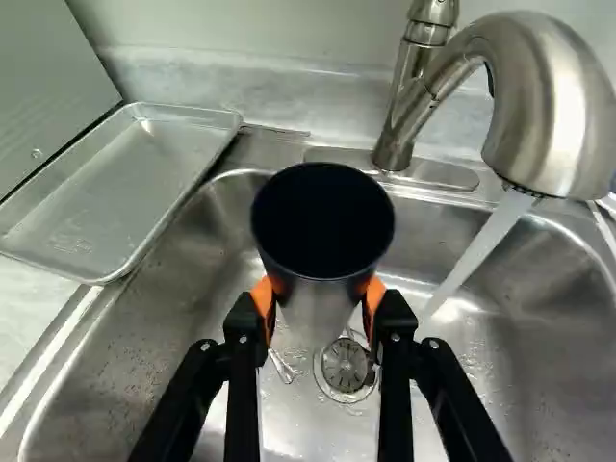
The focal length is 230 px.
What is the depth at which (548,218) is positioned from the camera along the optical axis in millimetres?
302

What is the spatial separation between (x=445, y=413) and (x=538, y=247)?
341mm

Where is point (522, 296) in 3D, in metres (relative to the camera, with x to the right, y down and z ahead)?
(0.329, 0.090, 0.362)

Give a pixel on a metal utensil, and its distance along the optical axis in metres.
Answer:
(281, 366), 0.396 metres

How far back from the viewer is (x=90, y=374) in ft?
0.737

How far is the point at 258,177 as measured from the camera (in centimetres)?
35.7

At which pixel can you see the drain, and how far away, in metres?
[344, 368], 0.401 metres

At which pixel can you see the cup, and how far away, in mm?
(323, 221), 169 mm

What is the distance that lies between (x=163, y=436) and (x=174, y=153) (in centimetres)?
40.3

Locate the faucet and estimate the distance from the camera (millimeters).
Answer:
(548, 106), 90 millimeters

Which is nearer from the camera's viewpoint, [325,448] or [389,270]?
[325,448]

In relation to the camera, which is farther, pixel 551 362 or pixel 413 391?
pixel 413 391

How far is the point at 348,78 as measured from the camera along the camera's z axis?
1.115 ft

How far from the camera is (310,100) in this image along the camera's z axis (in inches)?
14.70

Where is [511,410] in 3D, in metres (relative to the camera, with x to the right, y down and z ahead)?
(0.291, 0.253, 0.332)

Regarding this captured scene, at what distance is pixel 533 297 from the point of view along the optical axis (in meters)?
0.346

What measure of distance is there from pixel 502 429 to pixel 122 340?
1.722 feet

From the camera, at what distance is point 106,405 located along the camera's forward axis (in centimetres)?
24.6

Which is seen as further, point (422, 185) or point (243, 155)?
point (243, 155)

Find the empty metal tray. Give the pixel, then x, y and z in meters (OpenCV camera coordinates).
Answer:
[121, 193], at (-0.273, -0.066, 0.322)

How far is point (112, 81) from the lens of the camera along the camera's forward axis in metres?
0.411
